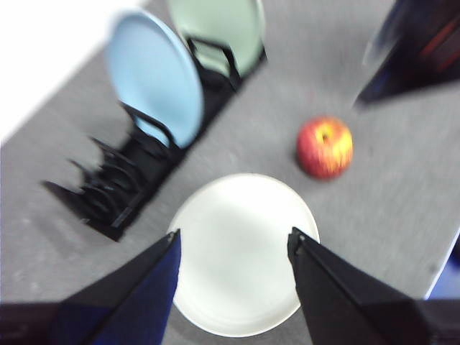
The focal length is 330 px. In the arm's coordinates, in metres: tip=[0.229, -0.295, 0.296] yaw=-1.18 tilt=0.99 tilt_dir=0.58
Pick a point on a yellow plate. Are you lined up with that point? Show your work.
Yellow plate: at (241, 266)
Spot straight below the gripper: (310, 341)
Offset right in the image ~ -0.073 m
Offset up in the image ~ 0.086 m
Image right, in the arm's axes = (cos(yaw), sin(yaw)) = (cos(-1.18), sin(-1.18)) = (0.381, -0.925)
Image up, in the arm's axes = (-sin(yaw), cos(yaw)) = (0.925, 0.381)
Move = offset right * image right + offset up * image up = -0.073 * (0.381, -0.925) + 0.086 * (0.925, 0.381) = (0.052, 0.100) m
Target = tip + move = (0.229, -0.295) + (0.052, 0.100) = (0.281, -0.195) m
Length of the move = sqrt(0.052**2 + 0.100**2) = 0.113 m
Lined up (within 0.02 m)? 0.113 >= 0.02, so no
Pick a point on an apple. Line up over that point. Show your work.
Apple: at (325, 146)
Spot straight below the gripper: (310, 341)
Offset right in the image ~ 0.053 m
Offset up in the image ~ 0.202 m
Image right, in the arm's axes = (cos(yaw), sin(yaw)) = (cos(-1.18), sin(-1.18)) = (0.381, -0.925)
Image up, in the arm's axes = (-sin(yaw), cos(yaw)) = (0.925, 0.381)
Move = offset right * image right + offset up * image up = 0.053 * (0.381, -0.925) + 0.202 * (0.925, 0.381) = (0.207, 0.028) m
Target = tip + move = (0.229, -0.295) + (0.207, 0.028) = (0.436, -0.267) m
Length of the move = sqrt(0.207**2 + 0.028**2) = 0.209 m
Already lined up (within 0.02 m)? 0.209 >= 0.02, so no
